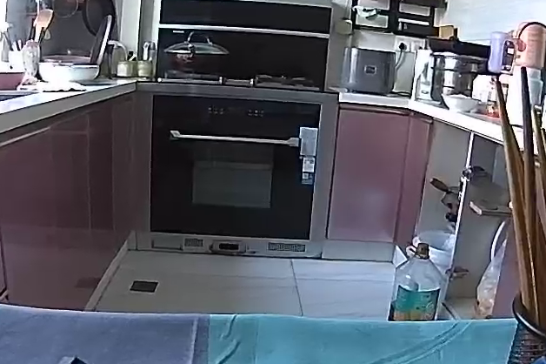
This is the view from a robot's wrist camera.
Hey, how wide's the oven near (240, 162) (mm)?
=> 803
